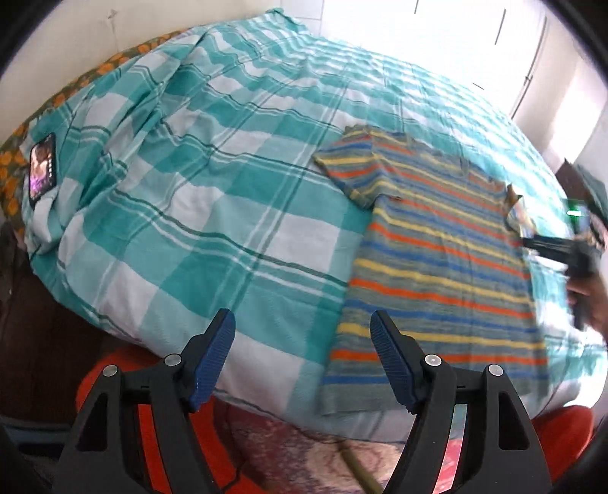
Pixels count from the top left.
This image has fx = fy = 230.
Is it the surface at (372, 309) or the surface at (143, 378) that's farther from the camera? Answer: surface at (372, 309)
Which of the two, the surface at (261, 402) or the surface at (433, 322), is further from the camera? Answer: surface at (433, 322)
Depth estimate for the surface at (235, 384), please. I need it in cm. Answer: 18.9
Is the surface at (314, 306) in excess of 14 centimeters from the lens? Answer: yes
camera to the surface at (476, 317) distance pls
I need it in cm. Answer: 23.9
